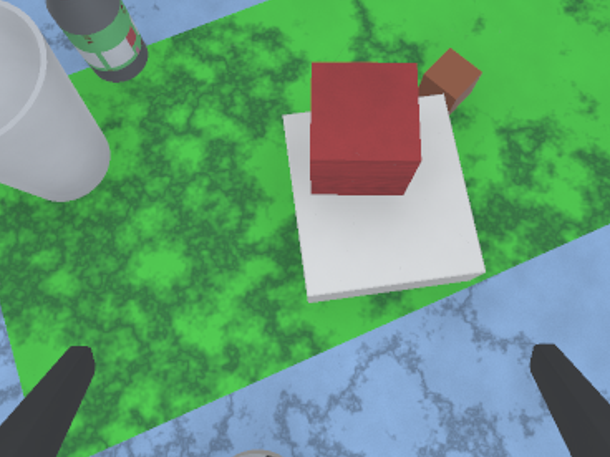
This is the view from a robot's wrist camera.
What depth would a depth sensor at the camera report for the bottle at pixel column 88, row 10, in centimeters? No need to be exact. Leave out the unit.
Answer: 30
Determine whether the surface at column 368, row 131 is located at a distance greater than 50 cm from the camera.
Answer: no
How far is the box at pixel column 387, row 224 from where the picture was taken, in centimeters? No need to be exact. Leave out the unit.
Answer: 30
